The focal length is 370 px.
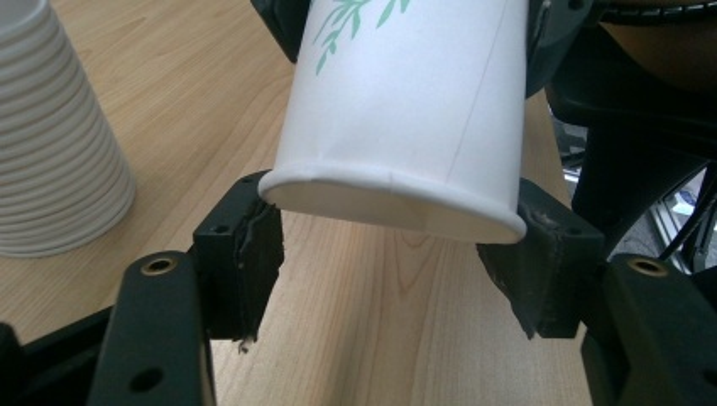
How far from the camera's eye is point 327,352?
0.525 ft

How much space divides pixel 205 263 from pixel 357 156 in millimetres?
40

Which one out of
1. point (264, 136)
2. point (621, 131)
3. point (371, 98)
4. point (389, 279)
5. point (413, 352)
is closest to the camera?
point (371, 98)

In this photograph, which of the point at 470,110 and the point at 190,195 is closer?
the point at 470,110

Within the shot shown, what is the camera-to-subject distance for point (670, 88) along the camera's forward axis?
297mm

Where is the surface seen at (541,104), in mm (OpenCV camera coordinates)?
(163, -88, 325)

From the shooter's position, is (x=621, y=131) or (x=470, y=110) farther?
(x=621, y=131)

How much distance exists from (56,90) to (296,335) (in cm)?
13.8

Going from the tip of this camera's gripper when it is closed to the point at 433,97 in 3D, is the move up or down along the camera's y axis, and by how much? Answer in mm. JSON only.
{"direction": "up", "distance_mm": 21}

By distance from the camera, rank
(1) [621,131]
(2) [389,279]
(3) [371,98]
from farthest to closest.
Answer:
1. (1) [621,131]
2. (2) [389,279]
3. (3) [371,98]

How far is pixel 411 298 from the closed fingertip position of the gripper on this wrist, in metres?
0.086

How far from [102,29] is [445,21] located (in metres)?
0.369

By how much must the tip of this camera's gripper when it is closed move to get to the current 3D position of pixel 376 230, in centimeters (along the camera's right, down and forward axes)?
(0.0, 1.4, 9.7)

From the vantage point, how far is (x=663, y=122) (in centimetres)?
28.2

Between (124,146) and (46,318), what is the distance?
11.3cm

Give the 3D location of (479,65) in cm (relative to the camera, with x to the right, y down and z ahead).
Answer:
(2.2, -2.6, 6.8)

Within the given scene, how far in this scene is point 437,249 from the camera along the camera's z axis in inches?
8.10

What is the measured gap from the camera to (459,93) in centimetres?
6.6

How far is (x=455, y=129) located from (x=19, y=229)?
18.9cm

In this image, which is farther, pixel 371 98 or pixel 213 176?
pixel 213 176

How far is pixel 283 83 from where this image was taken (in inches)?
11.78

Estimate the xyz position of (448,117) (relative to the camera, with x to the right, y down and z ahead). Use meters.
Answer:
(0.016, -0.015, 0.065)

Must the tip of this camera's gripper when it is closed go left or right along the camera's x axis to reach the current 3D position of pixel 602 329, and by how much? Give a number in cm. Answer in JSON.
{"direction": "right", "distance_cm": 3.9}

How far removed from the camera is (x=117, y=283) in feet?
0.553

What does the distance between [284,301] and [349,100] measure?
0.129 m

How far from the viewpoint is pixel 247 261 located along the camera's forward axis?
8.0cm

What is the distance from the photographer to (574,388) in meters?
0.164
